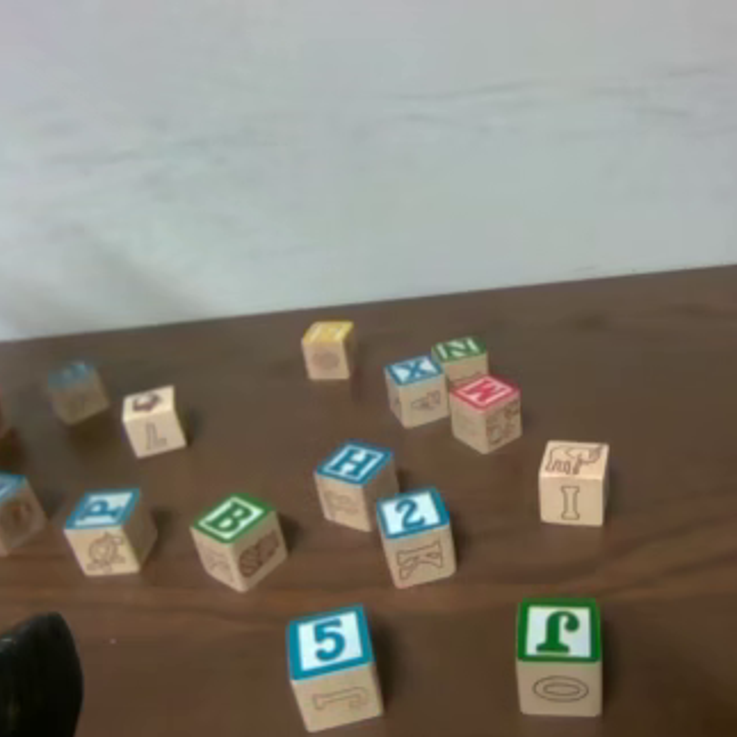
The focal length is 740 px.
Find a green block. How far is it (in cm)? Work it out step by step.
Pixel: (557, 624)
Edge pixels: (519, 630), (598, 630)
Size in pixels = 598 - 519 = 79 px
Real size: about 2.9 cm
Distance = focal length * real size / size in pixels = 740 * 2.9 / 79 = 27.2 cm
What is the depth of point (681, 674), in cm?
28.3
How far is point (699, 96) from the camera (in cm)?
55.1
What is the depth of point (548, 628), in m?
0.270
